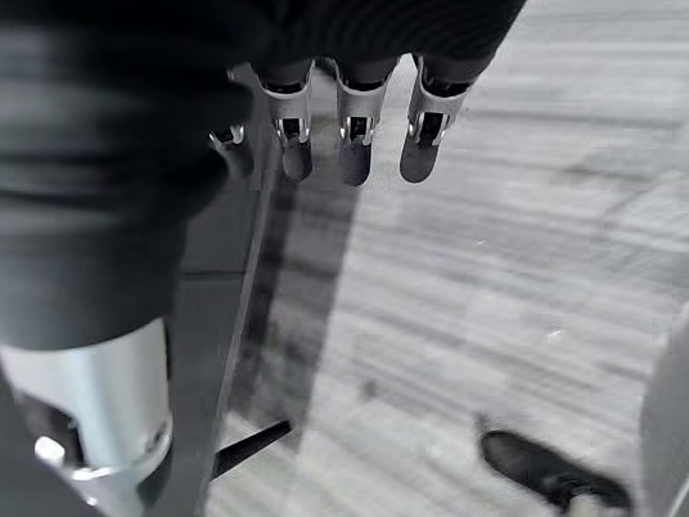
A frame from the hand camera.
Q1. How far does pixel (72, 80) lie from the point of view of this shot? Reply in plain English.
A1. Pixel (72, 80) lies at roughly 4.7 cm from the camera.

Q2. Estimate the distance between the camera and pixel (99, 293). Reply in plain English.
A2. Pixel (99, 293) sits 6.0 cm from the camera.

Q3. Of pixel (125, 412) and pixel (590, 282), which has the smaller depth? Reply in plain English.
A3. From the camera's viewpoint, the closer of pixel (125, 412) and pixel (590, 282) is pixel (125, 412).

Q4. In the actual world, pixel (590, 282) is how far from pixel (125, 412)? Reply in plain English.
A4. Taking depth into account, pixel (590, 282) and pixel (125, 412) are 62.5 cm apart.

